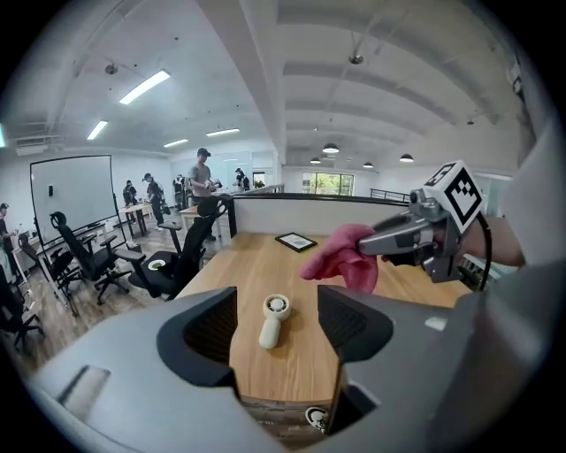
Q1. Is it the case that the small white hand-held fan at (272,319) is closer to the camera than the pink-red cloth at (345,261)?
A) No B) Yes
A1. A)

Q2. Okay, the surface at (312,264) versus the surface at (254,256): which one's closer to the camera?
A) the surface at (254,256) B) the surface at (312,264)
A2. B)

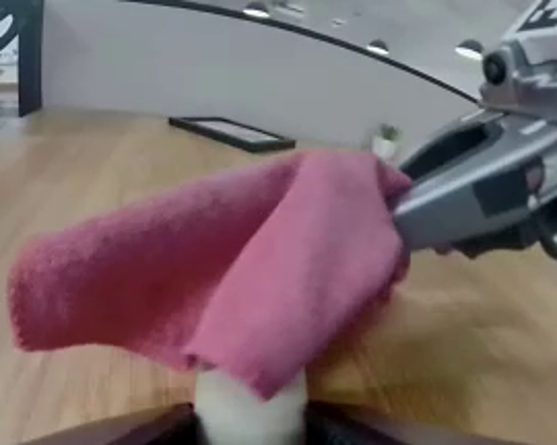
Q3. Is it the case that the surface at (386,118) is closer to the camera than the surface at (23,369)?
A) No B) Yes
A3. A)

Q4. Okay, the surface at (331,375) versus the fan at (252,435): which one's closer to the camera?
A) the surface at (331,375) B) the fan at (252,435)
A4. B)

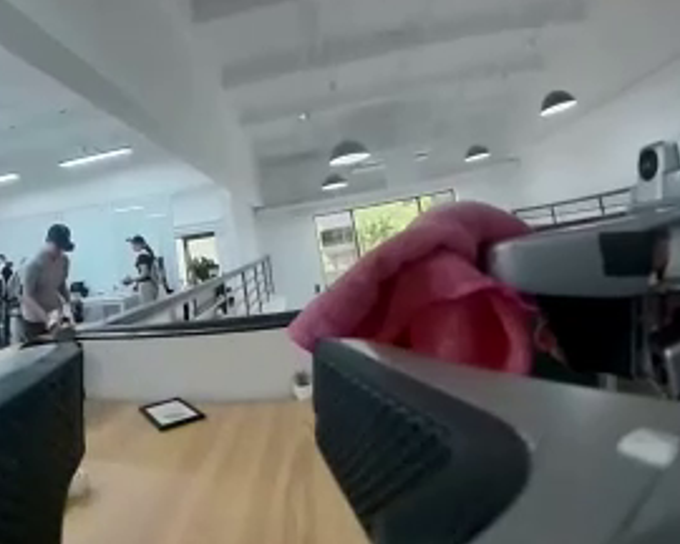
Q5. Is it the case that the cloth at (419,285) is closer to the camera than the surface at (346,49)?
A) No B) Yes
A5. B)

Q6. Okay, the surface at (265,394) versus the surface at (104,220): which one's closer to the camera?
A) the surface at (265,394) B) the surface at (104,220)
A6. A)

